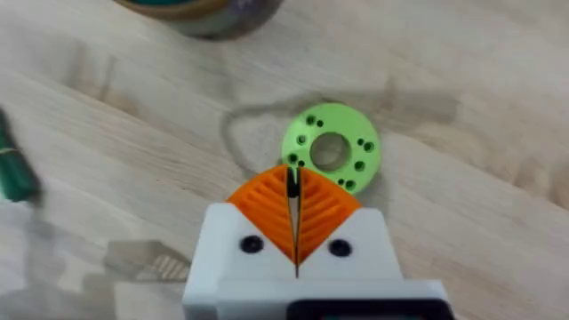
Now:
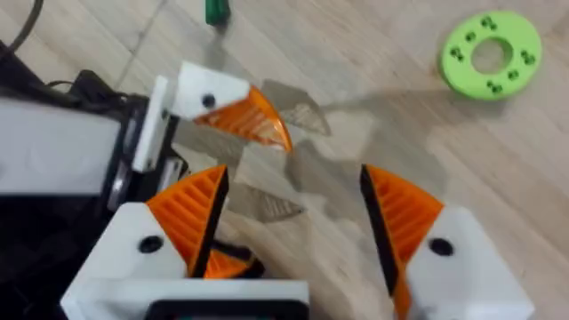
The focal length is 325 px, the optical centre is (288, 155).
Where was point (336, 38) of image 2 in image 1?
[170, 175]
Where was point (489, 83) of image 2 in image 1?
[340, 180]
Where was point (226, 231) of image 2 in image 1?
out of view
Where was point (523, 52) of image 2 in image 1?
[359, 141]
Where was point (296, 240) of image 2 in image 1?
out of view
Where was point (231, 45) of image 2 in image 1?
[55, 216]
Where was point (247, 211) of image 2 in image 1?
out of view
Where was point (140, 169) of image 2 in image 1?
out of view
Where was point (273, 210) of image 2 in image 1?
out of view
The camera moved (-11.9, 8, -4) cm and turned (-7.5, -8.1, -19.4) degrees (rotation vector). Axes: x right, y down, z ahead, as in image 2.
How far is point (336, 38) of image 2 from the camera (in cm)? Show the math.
In image 1: (170, 175)
Lens distortion: small
Corrected for the turn = (170, 175) rotated by (7.5, 8.1, 19.4) degrees = (225, 102)
Parallax in x = 225 − 336 = -111 px
Pixels from centre = 225 − 288 = -63 px
Depth = (focal length × move right − pixels from centre × move ahead) / parallax = (325 × (-11.9) − (-63) × (-4)) / (-111) = (-3867.5 − 252) / (-111) = -4119.5 / (-111) = 37.1 cm
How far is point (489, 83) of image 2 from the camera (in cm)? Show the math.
In image 1: (340, 180)
Lens distortion: small
Corrected for the turn = (340, 180) rotated by (7.5, 8.1, 19.4) degrees = (383, 162)
Parallax in x = 383 − 489 = -106 px
Pixels from centre = 383 − 288 = 95 px
Depth = (focal length × move right − pixels from centre × move ahead) / parallax = (325 × (-11.9) − 95 × (-4)) / (-106) = (-3867.5 − (-380)) / (-106) = -3487.5 / (-106) = 32.9 cm
